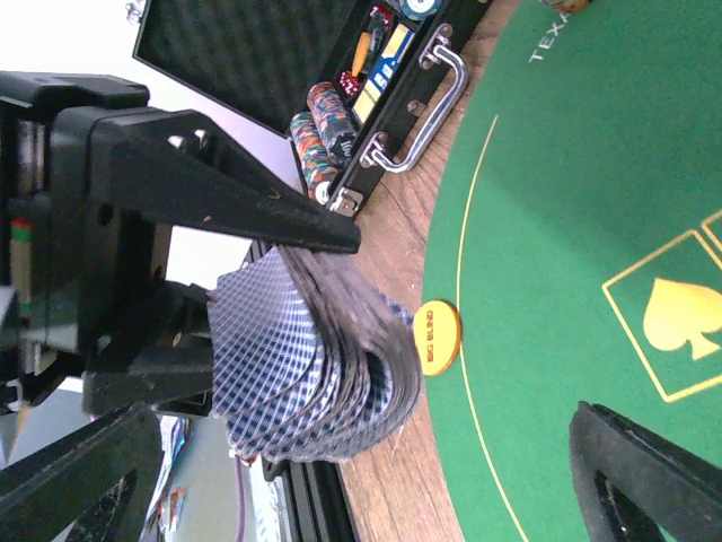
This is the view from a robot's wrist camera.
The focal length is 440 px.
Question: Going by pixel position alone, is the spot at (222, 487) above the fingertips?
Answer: no

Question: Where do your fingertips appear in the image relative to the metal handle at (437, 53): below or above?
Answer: below

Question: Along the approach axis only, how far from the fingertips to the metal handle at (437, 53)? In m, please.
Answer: about 0.304 meters

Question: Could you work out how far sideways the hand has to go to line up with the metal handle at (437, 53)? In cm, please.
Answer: 5.4 centimeters right

